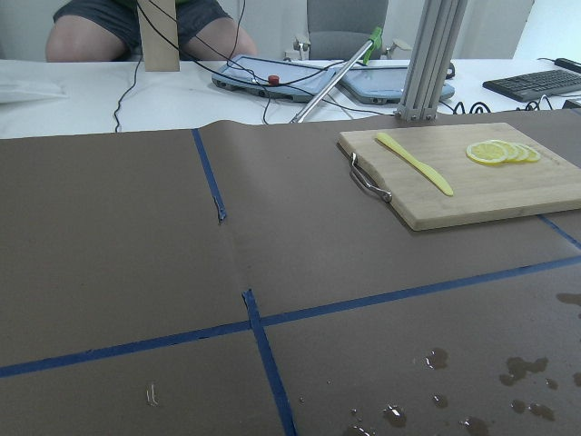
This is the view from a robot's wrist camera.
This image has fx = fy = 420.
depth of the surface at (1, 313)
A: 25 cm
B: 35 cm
B: 35 cm
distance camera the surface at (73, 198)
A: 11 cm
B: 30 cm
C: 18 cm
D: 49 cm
D: 49 cm
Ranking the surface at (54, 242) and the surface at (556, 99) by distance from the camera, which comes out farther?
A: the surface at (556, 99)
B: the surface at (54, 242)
A: the surface at (556, 99)
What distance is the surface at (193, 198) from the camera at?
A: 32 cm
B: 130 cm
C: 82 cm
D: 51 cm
D: 51 cm
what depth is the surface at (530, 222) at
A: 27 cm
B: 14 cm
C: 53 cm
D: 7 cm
C: 53 cm
